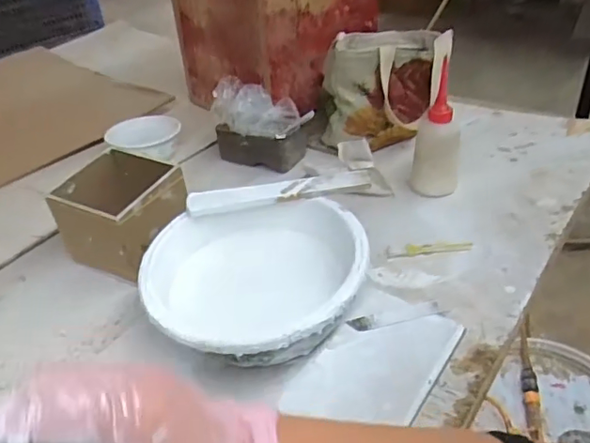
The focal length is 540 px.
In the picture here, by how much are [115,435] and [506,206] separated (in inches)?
23.62

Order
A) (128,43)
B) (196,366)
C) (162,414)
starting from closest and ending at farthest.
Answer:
(162,414), (196,366), (128,43)

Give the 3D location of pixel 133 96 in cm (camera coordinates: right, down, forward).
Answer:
(-30.9, -24.0, 104.3)

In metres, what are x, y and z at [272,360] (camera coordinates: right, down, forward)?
(-0.020, 0.128, 0.501)

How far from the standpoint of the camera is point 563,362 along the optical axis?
3.118ft

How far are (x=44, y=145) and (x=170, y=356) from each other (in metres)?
0.545

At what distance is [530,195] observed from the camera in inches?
27.61

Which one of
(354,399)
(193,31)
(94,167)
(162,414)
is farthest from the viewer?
(193,31)

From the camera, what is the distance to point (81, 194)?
656 millimetres

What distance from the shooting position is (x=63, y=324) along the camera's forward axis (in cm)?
60.8

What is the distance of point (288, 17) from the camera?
79.6 centimetres

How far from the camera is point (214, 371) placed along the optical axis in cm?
53.3

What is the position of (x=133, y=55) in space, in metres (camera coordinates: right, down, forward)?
(-0.365, -0.376, 1.233)

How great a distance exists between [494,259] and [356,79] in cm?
32.7

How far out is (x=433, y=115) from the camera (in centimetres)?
69.4

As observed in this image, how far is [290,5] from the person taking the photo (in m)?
0.792

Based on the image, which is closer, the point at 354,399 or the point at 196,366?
the point at 354,399

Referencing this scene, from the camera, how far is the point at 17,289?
2.156 feet

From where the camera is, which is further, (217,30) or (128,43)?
(128,43)

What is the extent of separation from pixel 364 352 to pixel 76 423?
348 mm

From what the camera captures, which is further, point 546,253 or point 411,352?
point 546,253

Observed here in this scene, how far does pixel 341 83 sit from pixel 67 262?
44.9 cm

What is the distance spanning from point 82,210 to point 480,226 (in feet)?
1.568
